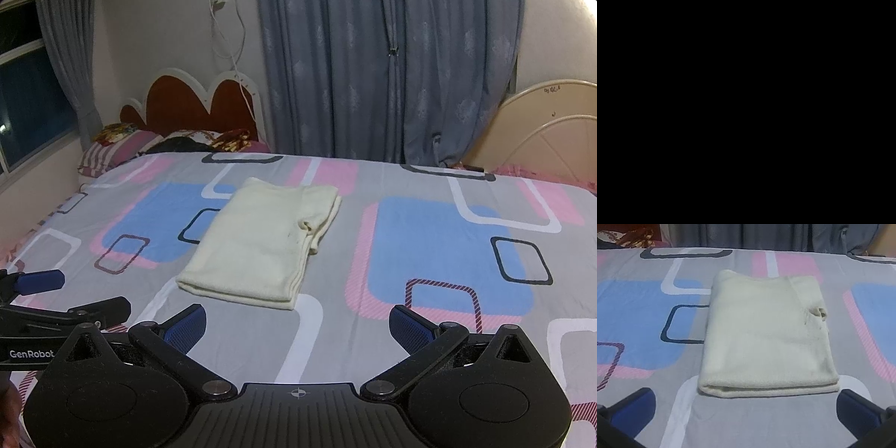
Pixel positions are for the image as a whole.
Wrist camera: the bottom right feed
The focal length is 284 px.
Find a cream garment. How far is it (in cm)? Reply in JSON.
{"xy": [767, 333], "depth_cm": 44.2}
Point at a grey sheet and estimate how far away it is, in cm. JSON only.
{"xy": [604, 315], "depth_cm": 49.7}
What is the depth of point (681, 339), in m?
0.44
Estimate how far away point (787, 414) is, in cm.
32.5
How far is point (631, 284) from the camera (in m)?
0.59
